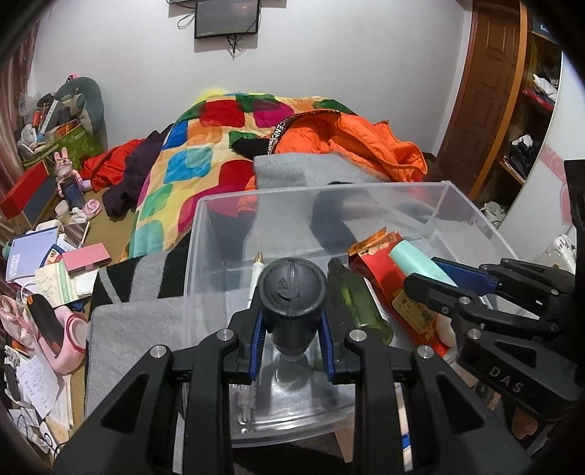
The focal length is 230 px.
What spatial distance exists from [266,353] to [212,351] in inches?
3.77

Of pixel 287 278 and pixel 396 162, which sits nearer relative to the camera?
pixel 287 278

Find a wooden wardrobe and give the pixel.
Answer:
(512,109)

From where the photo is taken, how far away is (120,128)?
117.2cm

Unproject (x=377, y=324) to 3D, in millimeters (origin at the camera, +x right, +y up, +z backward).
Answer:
(50, -52, -118)

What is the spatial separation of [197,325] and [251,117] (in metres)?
0.721

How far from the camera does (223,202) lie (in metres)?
0.167

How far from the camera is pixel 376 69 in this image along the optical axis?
1326mm

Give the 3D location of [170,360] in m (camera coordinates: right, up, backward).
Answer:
(-0.043, -0.044, -0.061)

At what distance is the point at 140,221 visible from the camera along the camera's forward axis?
0.408 metres

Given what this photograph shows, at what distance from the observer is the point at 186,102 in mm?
1252

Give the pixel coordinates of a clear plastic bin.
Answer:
(329, 193)

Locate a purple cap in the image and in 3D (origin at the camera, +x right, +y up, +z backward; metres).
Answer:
[291, 296], at (0.000, -0.022, -0.080)

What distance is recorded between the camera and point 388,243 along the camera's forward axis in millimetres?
194

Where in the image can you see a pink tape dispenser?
(69, 335)

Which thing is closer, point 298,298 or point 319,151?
point 298,298

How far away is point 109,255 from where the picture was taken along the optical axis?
48.7cm

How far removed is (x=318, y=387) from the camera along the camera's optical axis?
5.16 inches

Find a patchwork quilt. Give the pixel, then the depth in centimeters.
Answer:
(190, 160), 51.9 centimeters

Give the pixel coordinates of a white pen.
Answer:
(255,270)

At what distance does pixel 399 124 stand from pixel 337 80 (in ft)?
2.554

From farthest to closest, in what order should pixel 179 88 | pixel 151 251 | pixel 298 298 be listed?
pixel 179 88 > pixel 151 251 > pixel 298 298

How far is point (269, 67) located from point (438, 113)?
171.9cm
